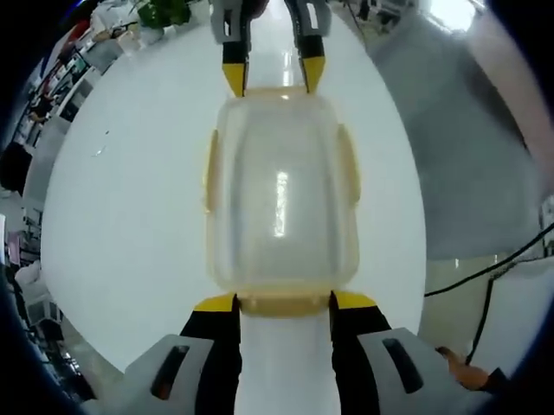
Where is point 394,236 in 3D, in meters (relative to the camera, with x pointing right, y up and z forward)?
(0.130, -0.034, 0.185)

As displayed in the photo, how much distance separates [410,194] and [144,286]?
36.9 cm

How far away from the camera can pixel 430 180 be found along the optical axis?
20.2 cm

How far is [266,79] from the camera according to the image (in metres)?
0.245

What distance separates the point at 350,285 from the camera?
174mm

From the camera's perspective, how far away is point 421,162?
0.681ft

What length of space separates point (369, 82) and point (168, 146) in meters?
0.348

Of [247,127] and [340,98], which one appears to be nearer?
[247,127]

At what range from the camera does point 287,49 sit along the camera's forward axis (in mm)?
271

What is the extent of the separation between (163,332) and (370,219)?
29.9 centimetres

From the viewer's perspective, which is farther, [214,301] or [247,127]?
[247,127]

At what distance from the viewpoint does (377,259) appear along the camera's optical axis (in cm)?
18.0

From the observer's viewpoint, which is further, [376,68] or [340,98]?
[376,68]

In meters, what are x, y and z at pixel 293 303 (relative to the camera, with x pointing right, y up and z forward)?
(0.007, -0.063, 0.108)

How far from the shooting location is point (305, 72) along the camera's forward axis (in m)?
0.136

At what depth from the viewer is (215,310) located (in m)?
0.080

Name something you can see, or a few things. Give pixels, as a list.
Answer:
- white round table [121, 199]
- dark cable [486, 305]
- clear food container [281, 190]

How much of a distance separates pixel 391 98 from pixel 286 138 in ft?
0.731
